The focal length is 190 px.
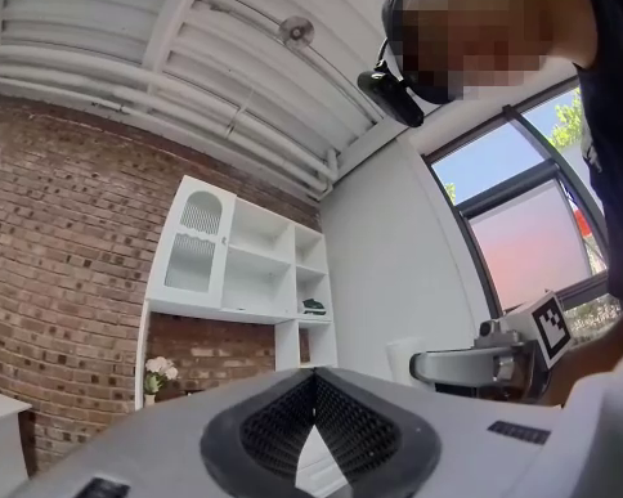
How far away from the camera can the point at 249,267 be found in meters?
1.207

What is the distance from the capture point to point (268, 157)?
64.01 inches

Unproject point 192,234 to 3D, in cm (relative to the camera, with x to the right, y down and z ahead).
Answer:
(-57.4, -7.7, 86.2)

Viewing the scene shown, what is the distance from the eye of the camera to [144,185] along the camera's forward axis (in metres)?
1.099

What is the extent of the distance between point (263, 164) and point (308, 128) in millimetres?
620

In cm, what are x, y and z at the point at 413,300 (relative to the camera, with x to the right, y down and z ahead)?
(66.2, 32.5, 113.7)

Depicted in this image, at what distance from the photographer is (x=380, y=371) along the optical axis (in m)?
1.115

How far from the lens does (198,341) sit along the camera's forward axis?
93.8 centimetres

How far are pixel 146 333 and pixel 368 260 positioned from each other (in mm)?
1504

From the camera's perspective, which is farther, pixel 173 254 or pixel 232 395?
pixel 173 254

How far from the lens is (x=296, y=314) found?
106.9 cm

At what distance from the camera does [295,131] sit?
6.132 feet

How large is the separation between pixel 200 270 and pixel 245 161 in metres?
1.205

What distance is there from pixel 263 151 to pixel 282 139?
7.72 inches

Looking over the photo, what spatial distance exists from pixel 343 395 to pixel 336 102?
7.005 feet

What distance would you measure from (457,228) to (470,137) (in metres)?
1.126

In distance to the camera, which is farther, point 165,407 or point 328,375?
point 328,375

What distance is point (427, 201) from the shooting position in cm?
128.2

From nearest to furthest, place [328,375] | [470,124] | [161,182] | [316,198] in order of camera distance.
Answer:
[328,375]
[161,182]
[470,124]
[316,198]

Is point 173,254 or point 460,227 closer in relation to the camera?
point 173,254

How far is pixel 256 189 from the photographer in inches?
70.91

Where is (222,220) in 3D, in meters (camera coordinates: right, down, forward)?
(-0.483, -0.159, 1.004)

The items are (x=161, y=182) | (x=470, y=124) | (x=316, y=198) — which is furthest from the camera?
(x=316, y=198)
